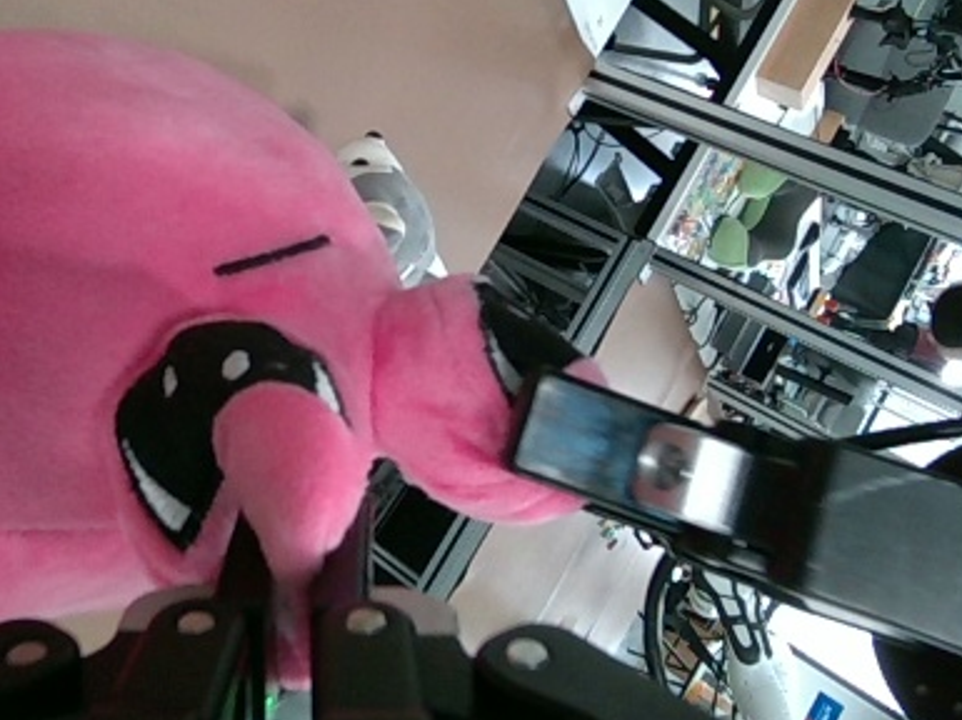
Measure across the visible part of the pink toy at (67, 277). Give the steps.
Actual span: about 12.4 cm
Edge pixels: (67, 33), (67, 611)
Span in the image = 611 - 33 = 578 px
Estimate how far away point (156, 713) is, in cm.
9.4
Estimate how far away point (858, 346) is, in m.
1.502
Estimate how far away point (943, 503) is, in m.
0.200
